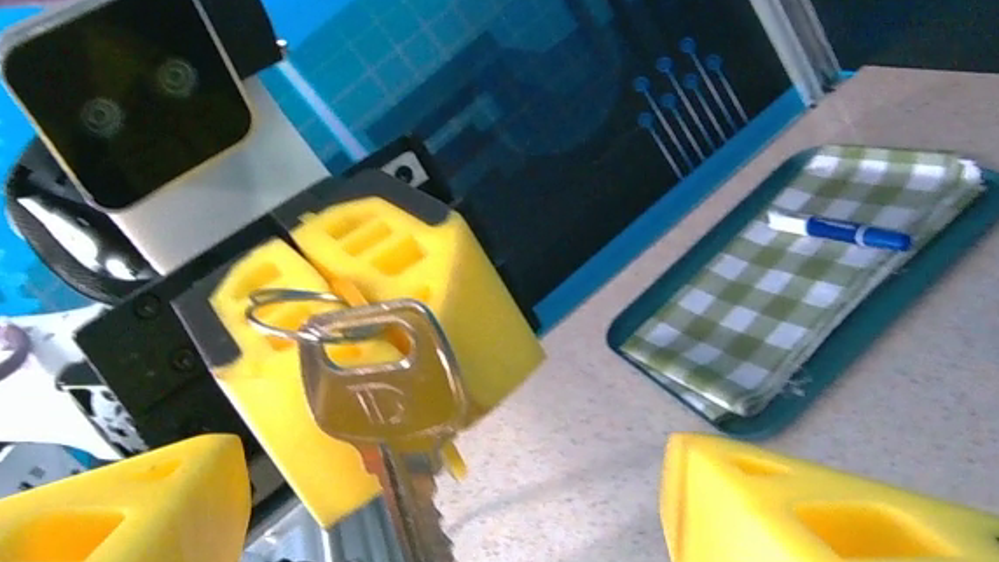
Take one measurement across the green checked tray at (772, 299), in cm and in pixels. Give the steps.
Real size ≈ 30.8 cm
Edges: (677, 396), (924, 152)
Size in the image = √((924 - 677)² + (396 - 152)²) = 347 px
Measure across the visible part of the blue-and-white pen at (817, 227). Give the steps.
Real size ≈ 12.9 cm
Edges: (767, 218), (911, 244)
Size in the image = √((911 - 767)² + (244 - 218)²) = 146 px
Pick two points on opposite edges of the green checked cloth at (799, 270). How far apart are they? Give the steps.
Real size ≈ 30.5 cm
Edges: (678, 392), (917, 152)
Size in the image = √((917 - 678)² + (392 - 152)²) = 339 px
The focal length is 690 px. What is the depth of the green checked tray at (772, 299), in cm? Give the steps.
Distance from the camera = focal length × real size / size in the image = 690 × 30.8 / 347 = 61.2 cm
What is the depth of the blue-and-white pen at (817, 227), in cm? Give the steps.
Distance from the camera = focal length × real size / size in the image = 690 × 12.9 / 146 = 61.0 cm
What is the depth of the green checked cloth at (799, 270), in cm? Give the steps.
Distance from the camera = focal length × real size / size in the image = 690 × 30.5 / 339 = 62.1 cm
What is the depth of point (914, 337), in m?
0.491
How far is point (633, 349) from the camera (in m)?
0.640
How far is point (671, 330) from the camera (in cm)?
63.2
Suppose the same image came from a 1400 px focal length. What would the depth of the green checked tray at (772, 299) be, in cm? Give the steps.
Distance from the camera = focal length × real size / size in the image = 1400 × 30.8 / 347 = 124.3 cm
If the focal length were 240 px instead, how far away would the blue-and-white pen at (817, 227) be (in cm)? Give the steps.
Distance from the camera = focal length × real size / size in the image = 240 × 12.9 / 146 = 21.2 cm
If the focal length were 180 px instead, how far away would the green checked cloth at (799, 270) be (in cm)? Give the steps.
Distance from the camera = focal length × real size / size in the image = 180 × 30.5 / 339 = 16.2 cm
